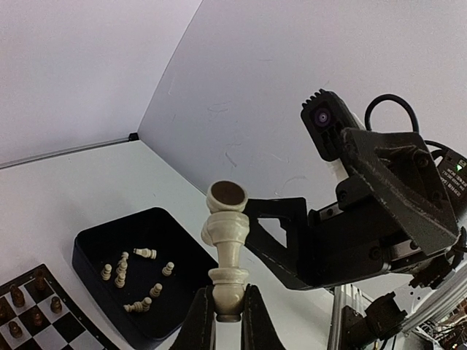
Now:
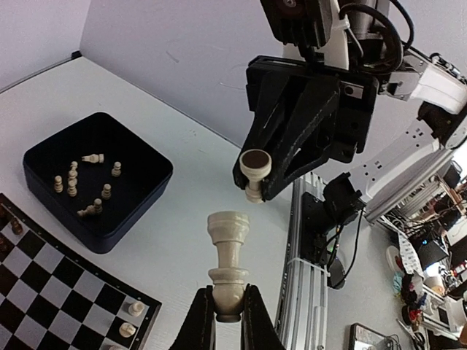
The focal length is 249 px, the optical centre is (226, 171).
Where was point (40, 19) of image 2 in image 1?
[107, 93]
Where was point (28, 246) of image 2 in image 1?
[66, 329]
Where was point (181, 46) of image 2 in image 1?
[241, 151]
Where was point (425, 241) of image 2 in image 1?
[454, 345]
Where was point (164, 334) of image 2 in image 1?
out of view
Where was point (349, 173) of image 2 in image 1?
[393, 293]
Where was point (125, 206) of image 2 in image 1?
[173, 308]
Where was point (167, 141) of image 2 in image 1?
hidden
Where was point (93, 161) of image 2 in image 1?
[144, 255]
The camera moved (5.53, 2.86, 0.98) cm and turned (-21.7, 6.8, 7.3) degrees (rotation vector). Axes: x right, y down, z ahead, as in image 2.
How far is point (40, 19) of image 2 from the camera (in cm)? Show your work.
Match in image 1: (107, 93)
Lens distortion: too large to triangulate
Depth by eye ≈ 39.0 cm
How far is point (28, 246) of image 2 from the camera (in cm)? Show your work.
Match in image 1: (66, 329)
Lens distortion: too large to triangulate
Depth by eye ≈ 24.1 cm
